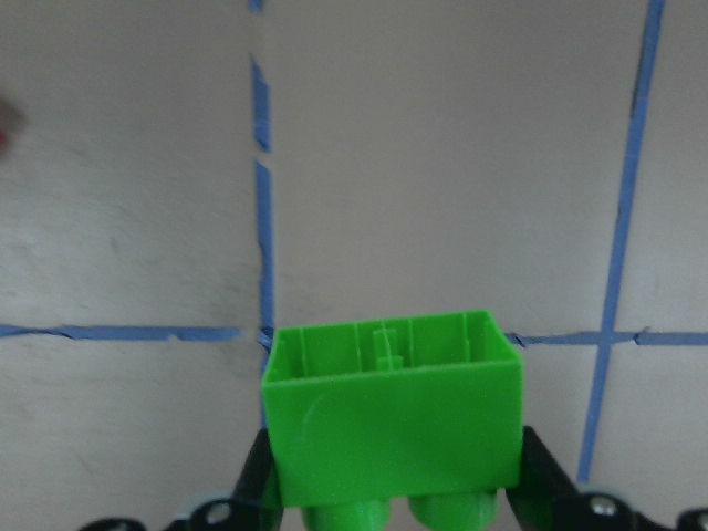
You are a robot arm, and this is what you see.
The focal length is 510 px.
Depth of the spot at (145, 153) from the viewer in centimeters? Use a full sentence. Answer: The z-distance from the camera to the spot at (145, 153) is 30.9 centimetres.
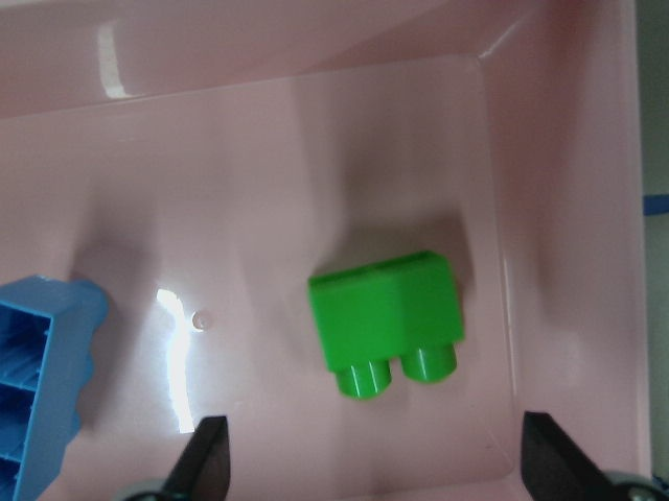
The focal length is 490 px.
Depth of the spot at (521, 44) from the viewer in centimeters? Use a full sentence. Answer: The z-distance from the camera to the spot at (521, 44) is 19.3 centimetres.
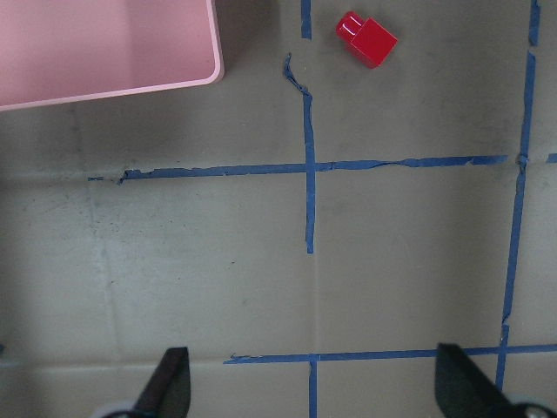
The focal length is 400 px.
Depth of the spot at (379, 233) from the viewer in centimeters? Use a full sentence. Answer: The z-distance from the camera to the spot at (379, 233) is 47.0 centimetres.
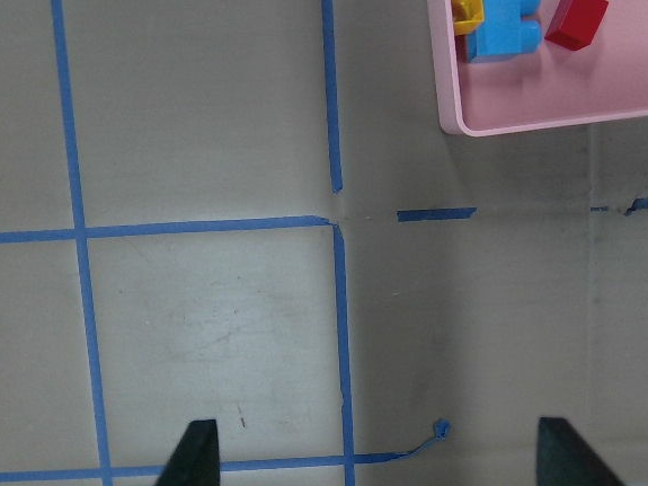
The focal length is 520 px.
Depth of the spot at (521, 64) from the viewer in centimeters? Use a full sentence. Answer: The z-distance from the camera to the spot at (521, 64) is 46.5 centimetres.
